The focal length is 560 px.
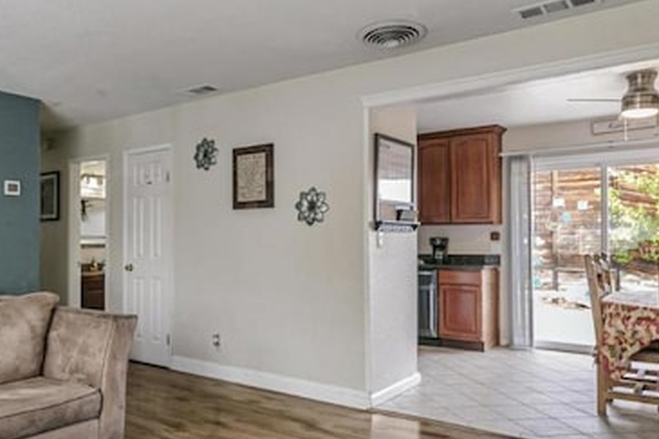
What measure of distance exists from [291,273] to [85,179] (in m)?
3.93

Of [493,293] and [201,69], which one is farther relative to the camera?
[493,293]

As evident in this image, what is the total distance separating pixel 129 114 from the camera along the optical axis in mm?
5218

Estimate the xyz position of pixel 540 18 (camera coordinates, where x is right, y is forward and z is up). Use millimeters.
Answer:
(1140, 3305, 1106)

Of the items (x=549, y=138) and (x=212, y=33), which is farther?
(x=549, y=138)

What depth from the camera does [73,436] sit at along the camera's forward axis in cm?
257

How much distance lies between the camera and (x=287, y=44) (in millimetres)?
3533

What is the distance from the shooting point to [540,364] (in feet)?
18.2

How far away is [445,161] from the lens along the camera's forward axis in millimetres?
6686

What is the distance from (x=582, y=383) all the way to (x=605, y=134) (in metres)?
2.58

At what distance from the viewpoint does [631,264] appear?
159 inches

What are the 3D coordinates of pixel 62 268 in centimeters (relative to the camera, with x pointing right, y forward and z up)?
(-293, 577, -54)

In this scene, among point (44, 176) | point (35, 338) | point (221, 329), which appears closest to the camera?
point (35, 338)

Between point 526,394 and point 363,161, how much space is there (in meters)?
2.15

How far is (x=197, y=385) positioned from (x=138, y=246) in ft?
5.30

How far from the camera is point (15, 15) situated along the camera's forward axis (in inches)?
111

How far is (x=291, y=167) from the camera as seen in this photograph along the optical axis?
4349 millimetres

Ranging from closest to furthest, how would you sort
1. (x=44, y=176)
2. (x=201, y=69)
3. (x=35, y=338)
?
(x=35, y=338) < (x=201, y=69) < (x=44, y=176)

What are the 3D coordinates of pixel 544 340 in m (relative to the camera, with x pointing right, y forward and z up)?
(2.25, 6.38, -1.30)

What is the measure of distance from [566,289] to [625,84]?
2.45m

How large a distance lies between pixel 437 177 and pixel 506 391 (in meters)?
2.83

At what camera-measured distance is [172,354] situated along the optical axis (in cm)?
500

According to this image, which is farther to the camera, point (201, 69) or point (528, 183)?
point (528, 183)
